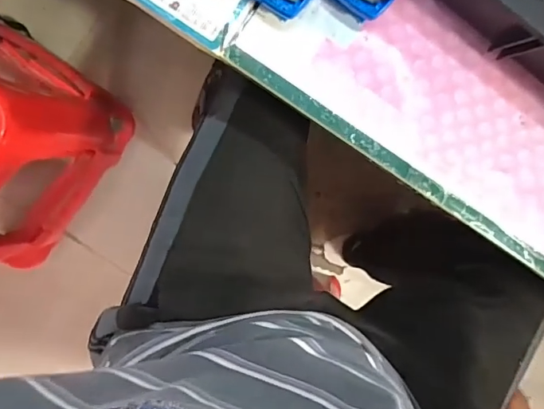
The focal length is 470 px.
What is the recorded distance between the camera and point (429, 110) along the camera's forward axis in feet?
1.291

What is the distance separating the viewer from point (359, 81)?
38.5cm

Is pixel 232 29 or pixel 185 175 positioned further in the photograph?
pixel 185 175

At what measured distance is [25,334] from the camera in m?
1.076

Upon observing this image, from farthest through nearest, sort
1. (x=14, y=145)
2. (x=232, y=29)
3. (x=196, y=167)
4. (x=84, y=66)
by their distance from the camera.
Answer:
1. (x=84, y=66)
2. (x=14, y=145)
3. (x=196, y=167)
4. (x=232, y=29)

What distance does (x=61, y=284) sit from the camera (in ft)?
3.617

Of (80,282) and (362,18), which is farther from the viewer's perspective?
(80,282)

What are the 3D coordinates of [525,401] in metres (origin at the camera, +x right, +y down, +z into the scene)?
(0.603, 0.461, 1.147)

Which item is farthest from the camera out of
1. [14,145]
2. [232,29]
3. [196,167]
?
[14,145]

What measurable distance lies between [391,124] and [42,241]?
30.15 inches

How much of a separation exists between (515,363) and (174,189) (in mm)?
466

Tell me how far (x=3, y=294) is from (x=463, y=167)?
99.2 cm

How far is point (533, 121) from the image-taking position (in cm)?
39.9

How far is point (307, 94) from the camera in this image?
0.386m

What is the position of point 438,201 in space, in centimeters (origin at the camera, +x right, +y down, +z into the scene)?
(14.6, -0.4, 40.6)

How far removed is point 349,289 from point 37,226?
2.287 feet

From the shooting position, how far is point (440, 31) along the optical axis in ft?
1.273

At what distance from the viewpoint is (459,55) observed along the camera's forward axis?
390mm

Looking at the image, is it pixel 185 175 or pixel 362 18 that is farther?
pixel 185 175

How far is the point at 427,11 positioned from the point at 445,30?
0.023 metres

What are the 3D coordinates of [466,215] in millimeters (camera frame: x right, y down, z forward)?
(171, 8, 409)

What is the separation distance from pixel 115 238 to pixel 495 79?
3.141 ft

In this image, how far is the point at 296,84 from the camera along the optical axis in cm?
38.3
